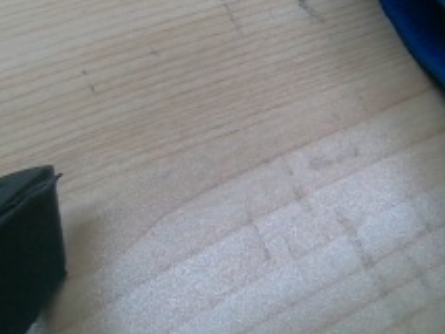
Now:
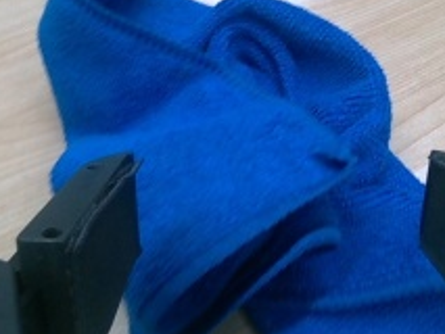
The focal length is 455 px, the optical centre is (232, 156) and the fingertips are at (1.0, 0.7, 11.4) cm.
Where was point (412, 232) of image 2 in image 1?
out of view
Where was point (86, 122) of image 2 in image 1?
out of view
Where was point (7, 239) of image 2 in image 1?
[256, 1]
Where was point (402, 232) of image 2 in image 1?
out of view
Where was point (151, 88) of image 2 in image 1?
out of view
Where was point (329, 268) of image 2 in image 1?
out of view
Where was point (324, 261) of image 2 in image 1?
out of view
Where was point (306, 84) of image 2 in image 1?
out of view
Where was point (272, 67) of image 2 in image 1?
out of view
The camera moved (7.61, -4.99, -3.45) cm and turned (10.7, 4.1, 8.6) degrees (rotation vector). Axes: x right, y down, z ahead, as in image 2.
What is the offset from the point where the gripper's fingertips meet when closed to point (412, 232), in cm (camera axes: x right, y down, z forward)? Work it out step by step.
Same point in image 1: out of view, so can't triangulate
Depth by eye ≈ 15.6 cm
Right of the camera = (x - centre x) × depth / focal length = (412 - 232) × 15.6 / 455 = 6.2 cm
Down from the camera = (y - centre y) × depth / focal length = (232 - 156) × 15.6 / 455 = 2.6 cm
Offset = (right, down, depth) - fingertips = (6.2, 2.6, 15.6) - (1.0, 0.7, 11.4) = (5.2, 1.9, 4.2) cm
If I closed now, would that point be between the fingertips? no
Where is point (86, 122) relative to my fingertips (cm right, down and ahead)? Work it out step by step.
Same point in image 1: out of view, so can't triangulate
Depth by eye ≈ 16.6 cm
Right of the camera = (x - centre x) × depth / focal length = (86 - 232) × 16.6 / 455 = -5.3 cm
Down from the camera = (y - centre y) × depth / focal length = (122 - 156) × 16.6 / 455 = -1.2 cm
Offset = (right, down, depth) - fingertips = (-5.3, -1.2, 16.6) - (1.0, 0.7, 11.4) = (-6.3, -1.9, 5.2) cm
If I closed now, would that point be between the fingertips? no
